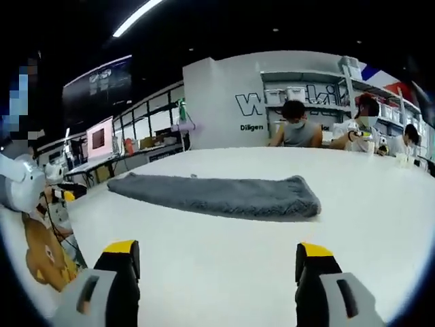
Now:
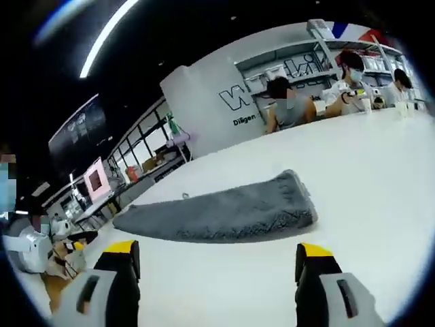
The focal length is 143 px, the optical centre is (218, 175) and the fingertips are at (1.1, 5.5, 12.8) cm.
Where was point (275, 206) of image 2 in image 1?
[289, 197]
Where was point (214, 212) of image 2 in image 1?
[229, 194]
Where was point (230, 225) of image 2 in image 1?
[249, 204]
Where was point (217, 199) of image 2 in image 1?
[231, 184]
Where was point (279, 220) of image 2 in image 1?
[293, 205]
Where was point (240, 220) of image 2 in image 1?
[258, 202]
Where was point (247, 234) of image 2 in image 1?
[264, 213]
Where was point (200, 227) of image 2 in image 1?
[216, 202]
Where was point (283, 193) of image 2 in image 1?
[292, 191]
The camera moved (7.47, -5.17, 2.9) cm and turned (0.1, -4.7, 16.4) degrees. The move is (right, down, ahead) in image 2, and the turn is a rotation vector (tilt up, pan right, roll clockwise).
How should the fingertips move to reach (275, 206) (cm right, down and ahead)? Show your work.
Match in image 1: (289, 197)
Lens distortion: too large to triangulate
Depth by eye ≈ 22.9 cm
Right of the camera ≈ 10.0 cm
Down from the camera ≈ 5.3 cm
From the fingertips = (right, down, depth) - fingertips = (10.0, 5.3, 22.9) - (1.1, 5.5, 12.8) = (8.9, -0.2, 10.1) cm
Is that point where the fingertips would close? no
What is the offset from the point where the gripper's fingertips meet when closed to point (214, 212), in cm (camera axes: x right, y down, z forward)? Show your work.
Match in image 1: (229, 194)
Lens distortion: small
Without the rotation = (229, 194) rotated by (-0.1, 4.7, -16.4) degrees = (246, 189)
Parallax in x = 246 - 214 = 32 px
Pixels from centre = 246 - 218 = 28 px
Depth = (focal length * move right - pixels from centre * move ahead) / parallax = (143 * 7.47 - 28 * 2.9) / 32 = (1068.21 - 81.2) / 32 = 987.01 / 32 = 30.8 cm
Right of the camera ≈ -0.8 cm
Down from the camera ≈ 8.2 cm
From the fingertips = (right, down, depth) - fingertips = (-0.8, 8.2, 30.8) - (1.1, 5.5, 12.8) = (-1.9, 2.7, 18.0) cm
Is that point where the fingertips would close? no
